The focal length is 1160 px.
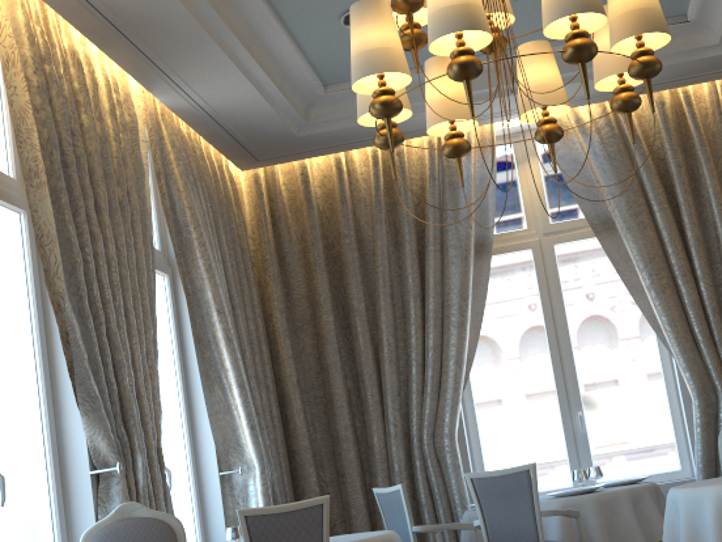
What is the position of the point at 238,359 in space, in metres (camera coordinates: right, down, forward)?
(-0.91, 0.66, 8.73)

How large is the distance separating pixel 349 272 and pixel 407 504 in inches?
103

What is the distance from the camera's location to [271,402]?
981 centimetres

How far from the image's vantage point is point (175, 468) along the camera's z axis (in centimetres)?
900

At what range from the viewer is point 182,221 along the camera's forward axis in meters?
8.72

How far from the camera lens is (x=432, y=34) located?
15.0 feet

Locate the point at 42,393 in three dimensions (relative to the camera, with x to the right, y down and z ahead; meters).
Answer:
(-1.79, 0.69, 6.62)

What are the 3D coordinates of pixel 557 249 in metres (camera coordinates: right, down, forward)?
(2.86, -0.31, 16.75)

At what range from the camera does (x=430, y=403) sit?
31.9 ft

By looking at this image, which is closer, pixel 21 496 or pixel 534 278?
pixel 21 496

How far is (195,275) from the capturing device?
8765mm

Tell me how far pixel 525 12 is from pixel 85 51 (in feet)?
10.3

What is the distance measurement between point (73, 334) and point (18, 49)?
1.64 metres

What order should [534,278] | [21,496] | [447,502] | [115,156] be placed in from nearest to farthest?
1. [21,496]
2. [115,156]
3. [447,502]
4. [534,278]

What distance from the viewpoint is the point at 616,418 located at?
1622 cm

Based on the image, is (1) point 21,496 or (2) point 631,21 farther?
(1) point 21,496

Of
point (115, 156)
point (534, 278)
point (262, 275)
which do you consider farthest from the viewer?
point (534, 278)

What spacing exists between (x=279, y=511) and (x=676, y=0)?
5098 mm

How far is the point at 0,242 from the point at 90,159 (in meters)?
0.72

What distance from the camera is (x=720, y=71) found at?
9594 mm

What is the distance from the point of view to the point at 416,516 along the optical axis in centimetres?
978

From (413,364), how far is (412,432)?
0.58 metres

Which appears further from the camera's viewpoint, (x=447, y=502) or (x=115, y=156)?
(x=447, y=502)
